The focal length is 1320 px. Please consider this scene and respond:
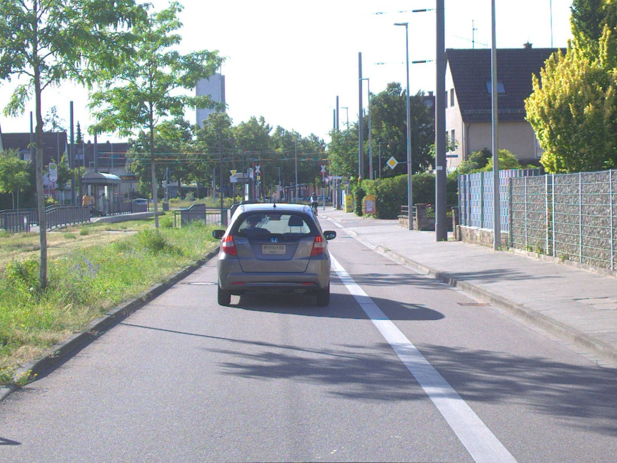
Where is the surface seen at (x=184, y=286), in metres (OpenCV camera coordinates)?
(-2.23, 0.99, 23.87)

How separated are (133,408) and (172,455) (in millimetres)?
1785

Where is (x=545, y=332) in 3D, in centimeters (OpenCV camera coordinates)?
(290, 123, 1615)

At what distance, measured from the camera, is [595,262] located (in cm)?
2559

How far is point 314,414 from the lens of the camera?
9.92 m

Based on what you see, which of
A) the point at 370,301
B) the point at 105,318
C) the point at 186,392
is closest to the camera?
the point at 186,392

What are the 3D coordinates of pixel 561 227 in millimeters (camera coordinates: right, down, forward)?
(5516, -85, 28715)

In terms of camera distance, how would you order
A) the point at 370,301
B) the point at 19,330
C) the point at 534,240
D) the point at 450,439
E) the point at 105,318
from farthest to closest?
1. the point at 534,240
2. the point at 370,301
3. the point at 105,318
4. the point at 19,330
5. the point at 450,439

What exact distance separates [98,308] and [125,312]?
0.51 metres

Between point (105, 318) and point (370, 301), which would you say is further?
point (370, 301)

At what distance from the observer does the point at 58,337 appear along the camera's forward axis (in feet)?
44.2

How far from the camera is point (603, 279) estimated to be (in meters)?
22.5

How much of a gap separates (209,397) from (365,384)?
5.01 ft

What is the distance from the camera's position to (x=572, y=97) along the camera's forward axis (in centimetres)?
3081

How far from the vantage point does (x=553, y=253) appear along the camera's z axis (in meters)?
29.6

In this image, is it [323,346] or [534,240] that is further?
[534,240]

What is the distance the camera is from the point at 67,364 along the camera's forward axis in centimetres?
1253

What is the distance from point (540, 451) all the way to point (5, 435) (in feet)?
11.8

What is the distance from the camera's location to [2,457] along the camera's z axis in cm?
830

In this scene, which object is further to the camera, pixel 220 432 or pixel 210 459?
pixel 220 432

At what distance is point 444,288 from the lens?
2390 cm

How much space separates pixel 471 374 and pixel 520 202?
22232 mm

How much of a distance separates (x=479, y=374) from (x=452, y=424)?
8.59ft
